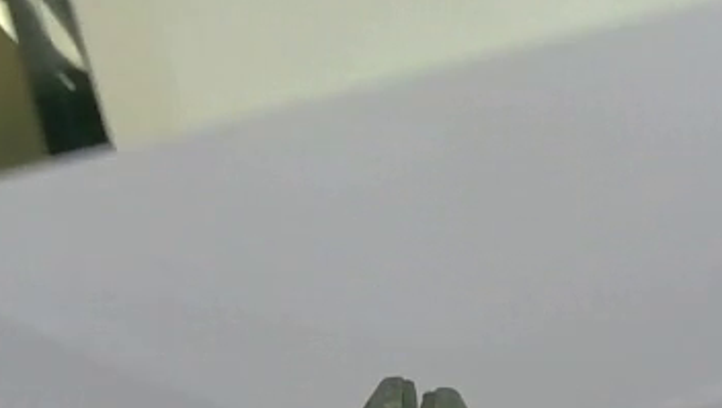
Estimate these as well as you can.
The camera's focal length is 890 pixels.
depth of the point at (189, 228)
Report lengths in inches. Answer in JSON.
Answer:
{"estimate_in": 28.6}
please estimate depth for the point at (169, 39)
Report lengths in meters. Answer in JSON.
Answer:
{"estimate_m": 0.854}
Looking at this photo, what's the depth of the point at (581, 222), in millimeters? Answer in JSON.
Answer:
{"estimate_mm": 718}
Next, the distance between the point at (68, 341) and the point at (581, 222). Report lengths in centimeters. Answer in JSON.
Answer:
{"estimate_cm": 42.7}
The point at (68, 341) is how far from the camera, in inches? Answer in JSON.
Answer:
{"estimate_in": 28.6}
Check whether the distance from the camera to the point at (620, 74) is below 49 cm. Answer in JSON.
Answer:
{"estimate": false}
